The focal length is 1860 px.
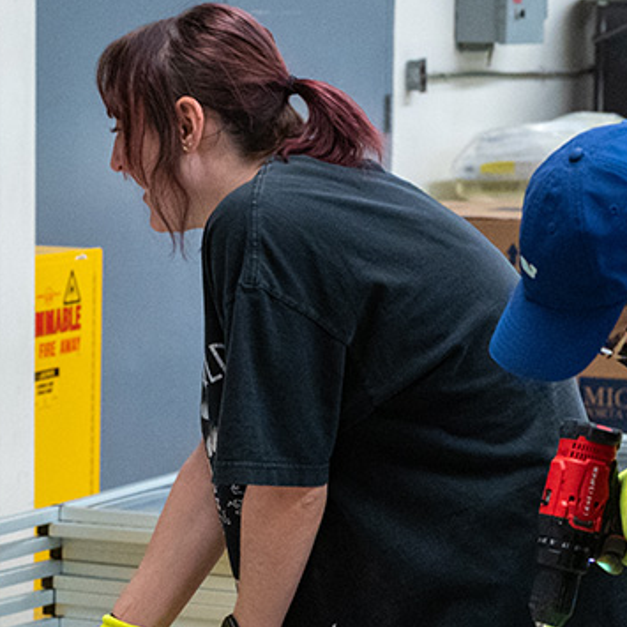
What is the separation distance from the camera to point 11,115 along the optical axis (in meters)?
4.61

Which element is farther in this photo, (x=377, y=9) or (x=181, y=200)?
(x=377, y=9)

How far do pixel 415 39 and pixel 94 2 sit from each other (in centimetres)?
200

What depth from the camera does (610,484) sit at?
79.5 inches

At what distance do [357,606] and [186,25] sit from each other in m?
0.69

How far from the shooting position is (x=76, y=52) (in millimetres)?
5319

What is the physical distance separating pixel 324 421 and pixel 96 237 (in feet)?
11.5

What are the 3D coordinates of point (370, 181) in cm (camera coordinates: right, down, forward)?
(6, -15, 212)

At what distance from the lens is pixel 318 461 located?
6.60 feet

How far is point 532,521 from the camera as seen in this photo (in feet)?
6.90

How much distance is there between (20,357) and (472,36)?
321 centimetres

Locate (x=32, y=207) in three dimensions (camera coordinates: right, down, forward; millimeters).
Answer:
(-709, -269, 4678)

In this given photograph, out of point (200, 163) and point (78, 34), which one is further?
point (78, 34)

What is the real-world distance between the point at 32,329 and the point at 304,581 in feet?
8.65

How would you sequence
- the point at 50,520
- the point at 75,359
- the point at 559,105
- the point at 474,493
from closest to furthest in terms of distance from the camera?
the point at 474,493
the point at 50,520
the point at 75,359
the point at 559,105

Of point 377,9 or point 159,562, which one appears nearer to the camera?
point 159,562

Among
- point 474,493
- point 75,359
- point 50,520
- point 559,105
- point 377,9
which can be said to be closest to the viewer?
point 474,493

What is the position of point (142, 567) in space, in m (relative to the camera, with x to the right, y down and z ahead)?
(-0.22, 0.33, 2.38)

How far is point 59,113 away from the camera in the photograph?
5.25 metres

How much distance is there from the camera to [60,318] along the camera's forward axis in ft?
16.1

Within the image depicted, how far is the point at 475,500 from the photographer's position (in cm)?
209

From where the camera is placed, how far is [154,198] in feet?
7.14

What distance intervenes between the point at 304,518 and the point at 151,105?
1.63 ft
